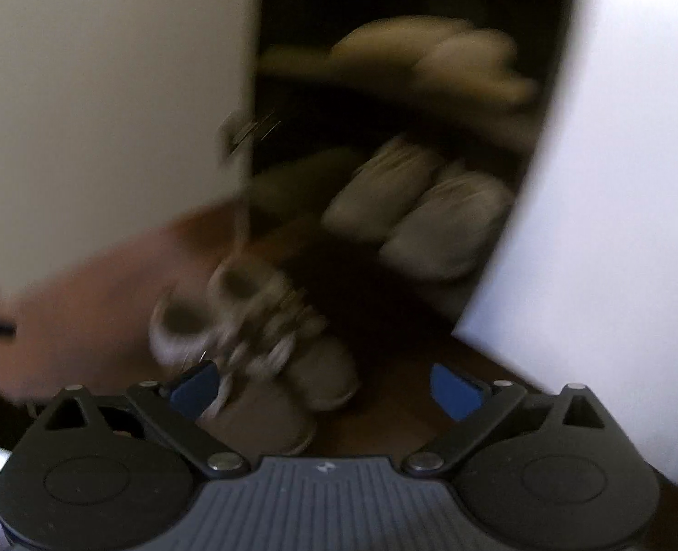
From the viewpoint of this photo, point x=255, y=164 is 17.6 in away.
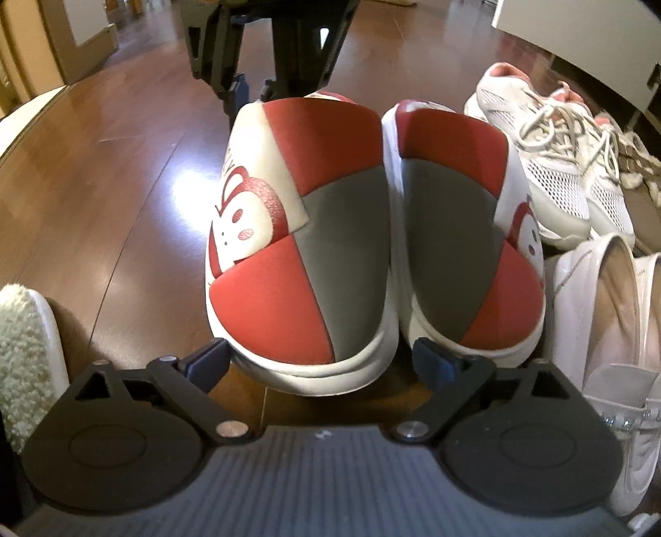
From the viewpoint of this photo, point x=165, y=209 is 9.9 in away.
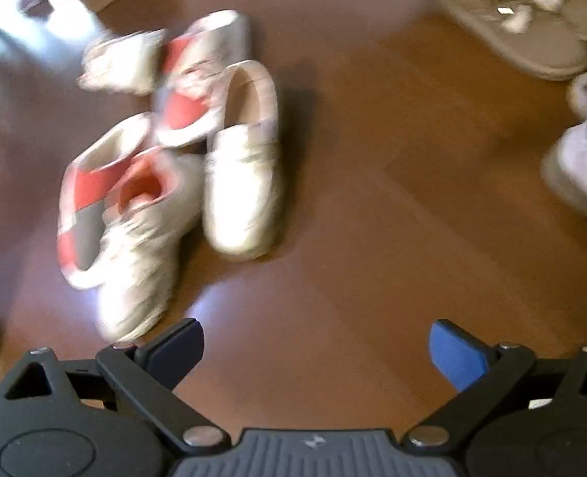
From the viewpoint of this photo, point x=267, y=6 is 23.0 in away.
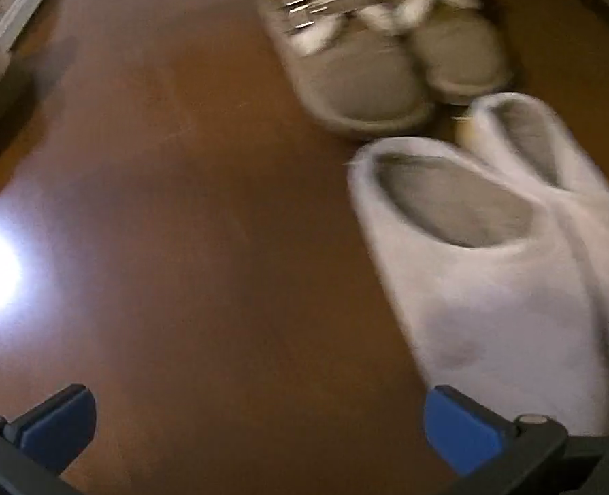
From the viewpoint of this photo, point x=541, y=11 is 19.6 in away.
